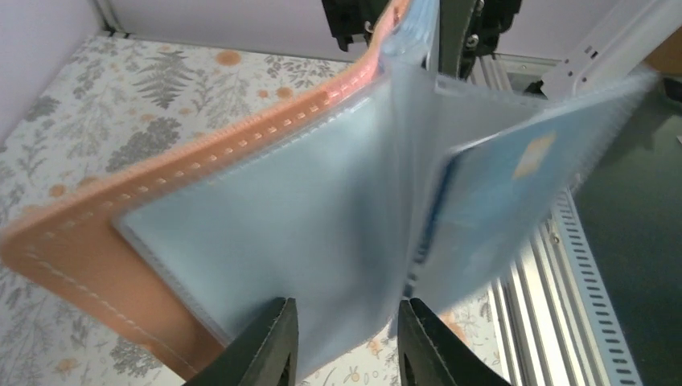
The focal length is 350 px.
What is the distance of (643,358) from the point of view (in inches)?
16.55

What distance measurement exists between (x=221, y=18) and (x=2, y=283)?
0.566m

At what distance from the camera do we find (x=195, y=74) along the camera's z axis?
24.63 inches

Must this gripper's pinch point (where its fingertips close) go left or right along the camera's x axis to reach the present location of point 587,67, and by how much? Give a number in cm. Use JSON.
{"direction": "right", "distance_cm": 27.9}

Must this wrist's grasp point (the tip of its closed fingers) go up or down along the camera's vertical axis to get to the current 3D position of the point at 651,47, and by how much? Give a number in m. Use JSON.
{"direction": "up", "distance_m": 0.184}

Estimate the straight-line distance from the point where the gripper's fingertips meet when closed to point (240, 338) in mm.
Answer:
35

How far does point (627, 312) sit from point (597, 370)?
0.099 meters

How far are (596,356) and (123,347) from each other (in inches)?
21.59

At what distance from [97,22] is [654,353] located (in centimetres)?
105.4

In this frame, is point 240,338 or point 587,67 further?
point 587,67

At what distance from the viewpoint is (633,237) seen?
20.29 inches

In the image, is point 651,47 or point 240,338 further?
point 651,47

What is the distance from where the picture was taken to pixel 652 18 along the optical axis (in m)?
0.338

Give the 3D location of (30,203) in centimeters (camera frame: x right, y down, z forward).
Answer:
(-41.5, 1.6, 45.9)

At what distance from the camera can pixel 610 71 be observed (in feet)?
1.256

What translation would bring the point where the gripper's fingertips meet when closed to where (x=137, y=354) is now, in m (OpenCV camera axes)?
(-0.225, 0.142, 0.279)

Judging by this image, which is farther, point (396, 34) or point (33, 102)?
point (33, 102)

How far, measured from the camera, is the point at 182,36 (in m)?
0.734

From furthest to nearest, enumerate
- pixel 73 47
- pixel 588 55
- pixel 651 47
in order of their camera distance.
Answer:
pixel 73 47 > pixel 588 55 > pixel 651 47

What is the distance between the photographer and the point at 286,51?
75.0 centimetres

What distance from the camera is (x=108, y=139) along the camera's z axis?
527 mm

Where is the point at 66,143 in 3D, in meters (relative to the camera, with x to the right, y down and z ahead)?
(-0.414, -0.073, 0.516)

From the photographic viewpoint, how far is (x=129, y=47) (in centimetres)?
64.9

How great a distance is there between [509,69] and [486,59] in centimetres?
5.2

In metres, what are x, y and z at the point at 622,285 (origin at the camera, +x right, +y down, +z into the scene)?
(0.382, 0.128, 0.471)

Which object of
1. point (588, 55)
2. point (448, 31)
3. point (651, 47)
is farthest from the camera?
point (588, 55)

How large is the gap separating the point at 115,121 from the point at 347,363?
50.2 centimetres
